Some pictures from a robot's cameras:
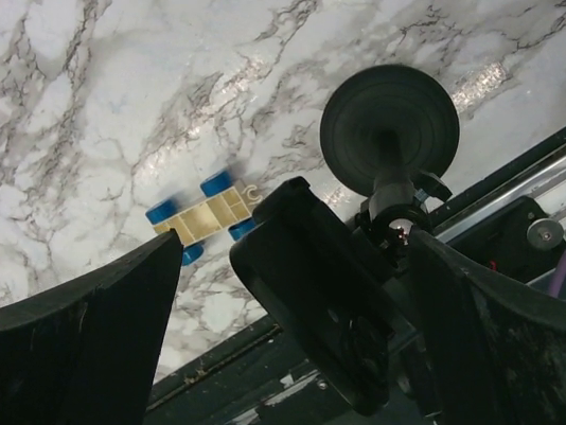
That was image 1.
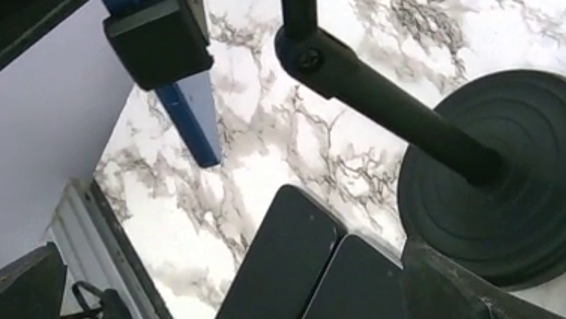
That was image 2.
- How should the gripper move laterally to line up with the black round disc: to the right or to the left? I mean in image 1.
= right
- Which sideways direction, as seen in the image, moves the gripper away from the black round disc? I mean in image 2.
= left
